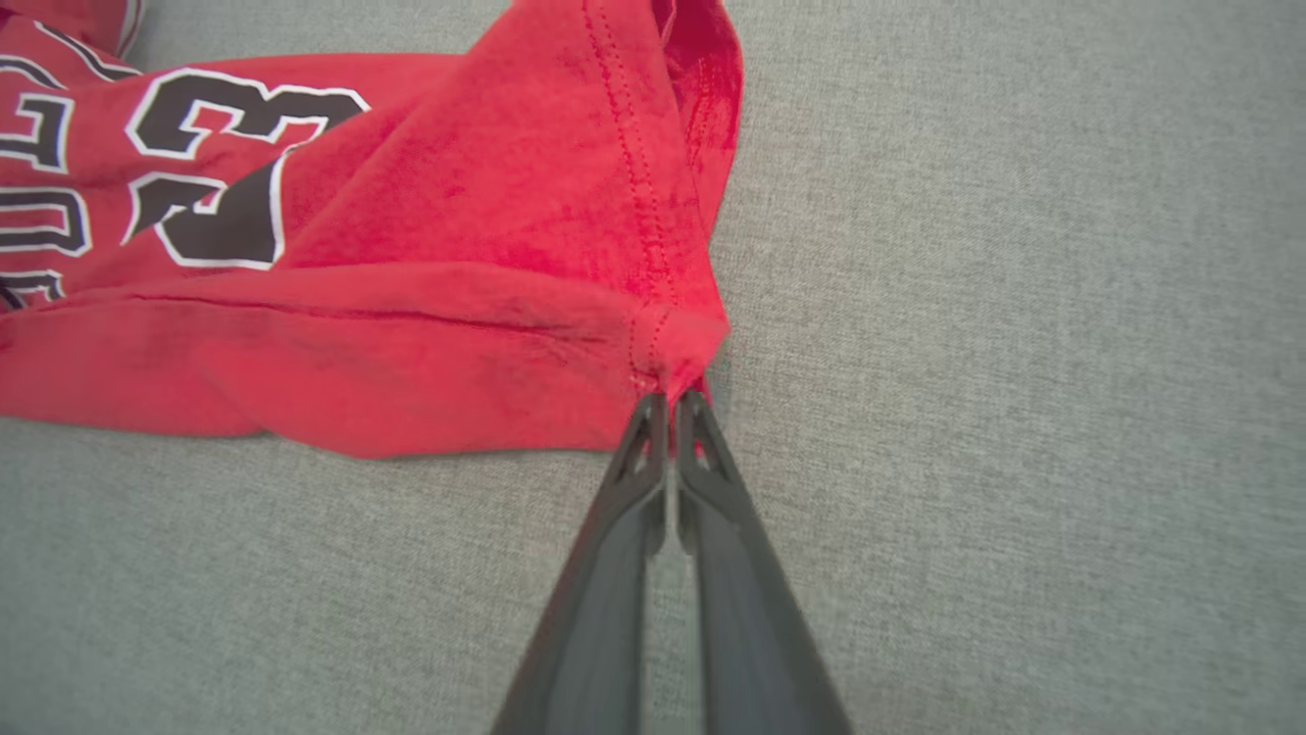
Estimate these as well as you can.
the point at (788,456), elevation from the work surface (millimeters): 0
